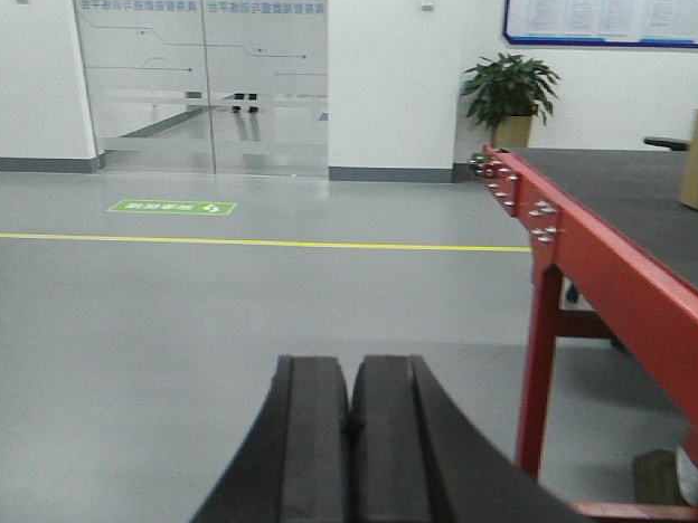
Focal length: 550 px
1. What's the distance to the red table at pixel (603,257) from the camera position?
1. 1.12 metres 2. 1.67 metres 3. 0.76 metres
3. 0.76 metres
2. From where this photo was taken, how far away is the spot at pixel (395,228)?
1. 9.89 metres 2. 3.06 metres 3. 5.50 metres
2. 3.06 metres
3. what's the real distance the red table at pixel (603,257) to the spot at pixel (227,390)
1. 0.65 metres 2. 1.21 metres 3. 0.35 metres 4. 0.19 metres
2. 1.21 metres
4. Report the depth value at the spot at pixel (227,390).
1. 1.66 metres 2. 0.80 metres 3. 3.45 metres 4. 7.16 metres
1. 1.66 metres
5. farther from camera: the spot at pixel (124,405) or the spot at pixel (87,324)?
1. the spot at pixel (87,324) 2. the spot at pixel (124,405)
1. the spot at pixel (87,324)
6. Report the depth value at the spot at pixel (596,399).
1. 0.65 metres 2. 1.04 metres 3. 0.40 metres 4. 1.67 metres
4. 1.67 metres
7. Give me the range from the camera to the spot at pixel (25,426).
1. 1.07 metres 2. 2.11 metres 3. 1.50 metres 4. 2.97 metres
3. 1.50 metres
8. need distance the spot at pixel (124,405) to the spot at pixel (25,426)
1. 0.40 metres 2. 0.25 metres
2. 0.25 metres
